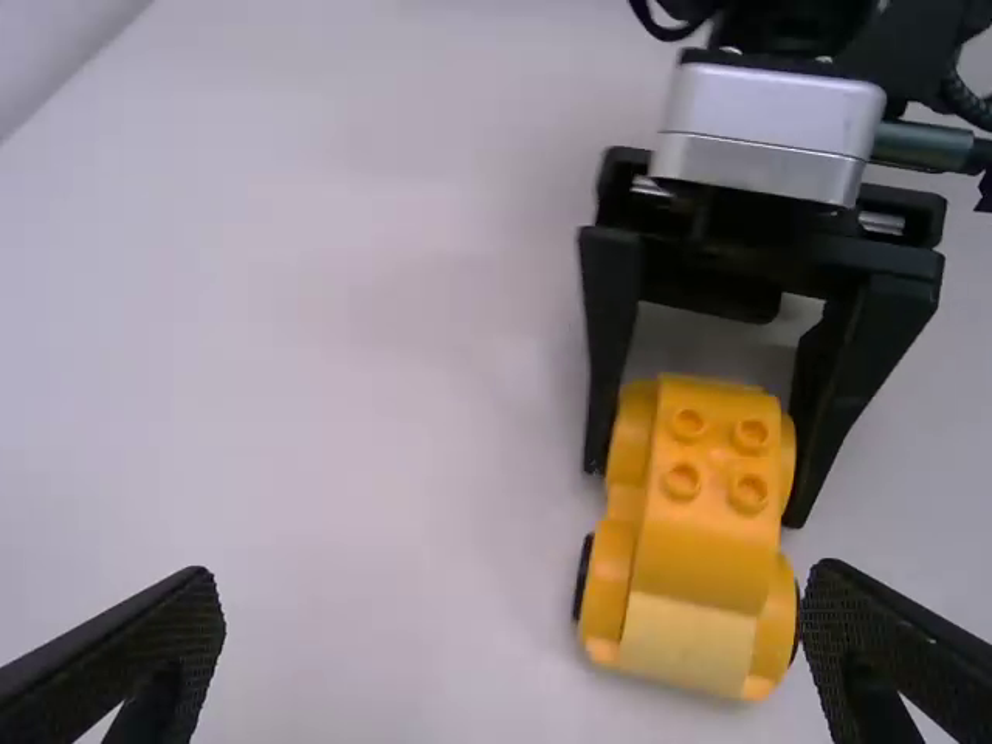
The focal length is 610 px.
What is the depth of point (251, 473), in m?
0.230
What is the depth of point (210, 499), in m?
0.226
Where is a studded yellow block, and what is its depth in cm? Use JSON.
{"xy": [687, 595], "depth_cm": 15.7}
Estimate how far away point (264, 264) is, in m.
0.294
